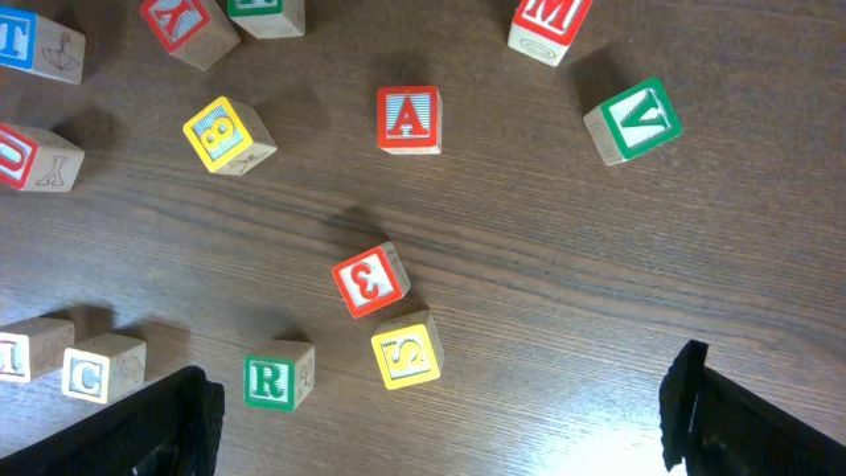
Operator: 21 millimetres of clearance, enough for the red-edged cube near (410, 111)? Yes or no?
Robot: No.
